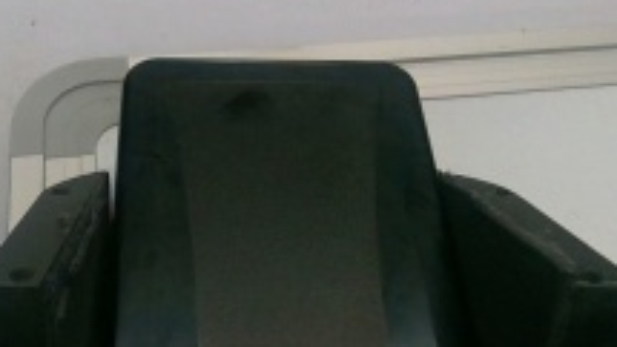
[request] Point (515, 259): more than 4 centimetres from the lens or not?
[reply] yes
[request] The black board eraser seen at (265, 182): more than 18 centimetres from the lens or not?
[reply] no
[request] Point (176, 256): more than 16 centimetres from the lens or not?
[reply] no
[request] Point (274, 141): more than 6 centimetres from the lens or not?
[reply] yes
